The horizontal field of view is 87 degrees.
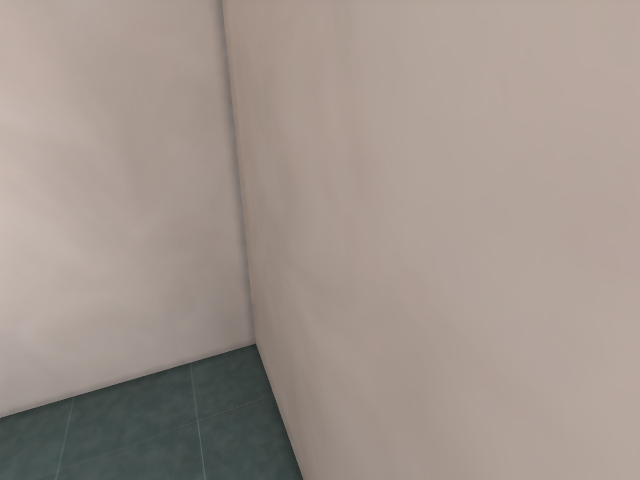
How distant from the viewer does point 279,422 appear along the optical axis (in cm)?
130.1

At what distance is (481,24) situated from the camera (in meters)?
0.229

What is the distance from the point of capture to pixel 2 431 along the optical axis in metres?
1.248

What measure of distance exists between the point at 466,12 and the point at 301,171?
397 millimetres

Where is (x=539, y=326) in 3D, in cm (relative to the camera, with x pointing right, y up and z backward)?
(14.8, -5.8, -23.0)

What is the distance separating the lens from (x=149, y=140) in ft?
3.474

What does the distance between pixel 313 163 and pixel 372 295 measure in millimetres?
237

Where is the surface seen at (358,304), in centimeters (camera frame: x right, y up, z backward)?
(5.5, -9.3, -48.8)

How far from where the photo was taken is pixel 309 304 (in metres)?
0.711

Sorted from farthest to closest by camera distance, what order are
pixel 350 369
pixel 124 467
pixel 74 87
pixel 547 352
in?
pixel 124 467, pixel 74 87, pixel 350 369, pixel 547 352

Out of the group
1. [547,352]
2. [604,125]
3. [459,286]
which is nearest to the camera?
[604,125]

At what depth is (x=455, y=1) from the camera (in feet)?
0.803

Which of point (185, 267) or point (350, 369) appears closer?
point (350, 369)

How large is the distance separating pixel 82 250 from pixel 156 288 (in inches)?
11.05

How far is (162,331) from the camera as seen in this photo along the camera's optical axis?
140.1 centimetres

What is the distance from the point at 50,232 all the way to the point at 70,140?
306 mm

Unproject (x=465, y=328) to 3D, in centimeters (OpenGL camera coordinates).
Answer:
(12.7, -7.7, -29.5)

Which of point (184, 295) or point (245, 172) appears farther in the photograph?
point (184, 295)

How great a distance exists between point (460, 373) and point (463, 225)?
140mm

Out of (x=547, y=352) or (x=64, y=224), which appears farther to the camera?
(x=64, y=224)

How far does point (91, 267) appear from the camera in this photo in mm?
1168

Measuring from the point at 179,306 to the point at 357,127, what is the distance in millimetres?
1221

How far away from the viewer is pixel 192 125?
3.568 ft
